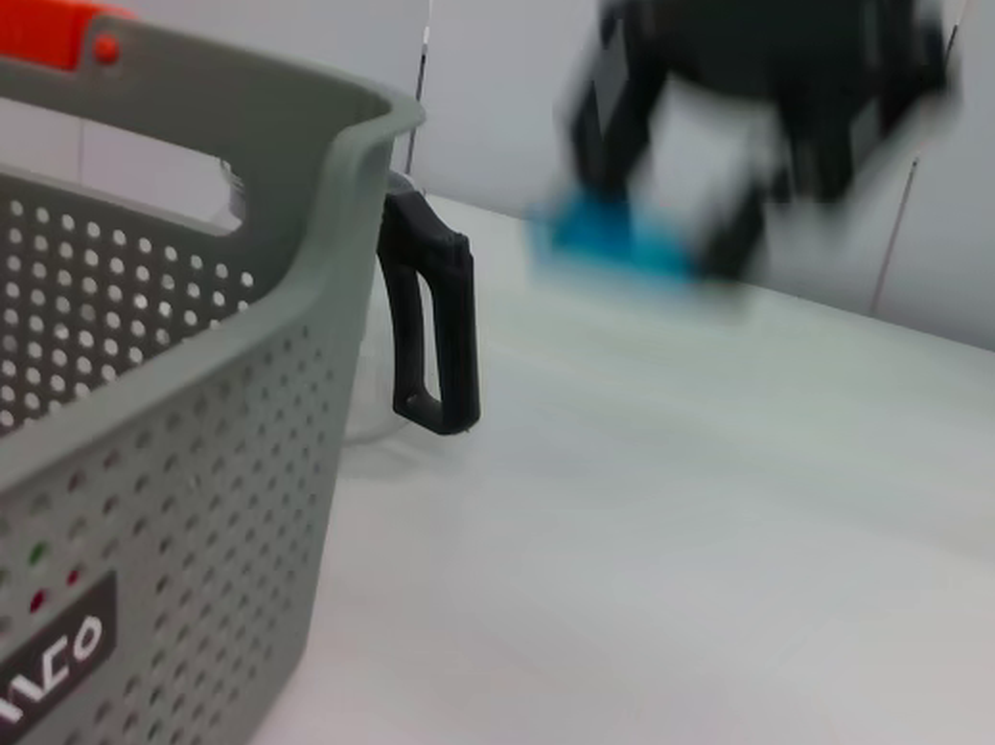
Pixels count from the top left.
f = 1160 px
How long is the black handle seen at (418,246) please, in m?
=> around 0.108 m
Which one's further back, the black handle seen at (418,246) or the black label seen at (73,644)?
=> the black handle
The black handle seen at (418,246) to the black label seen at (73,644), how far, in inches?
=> around 11.3 in
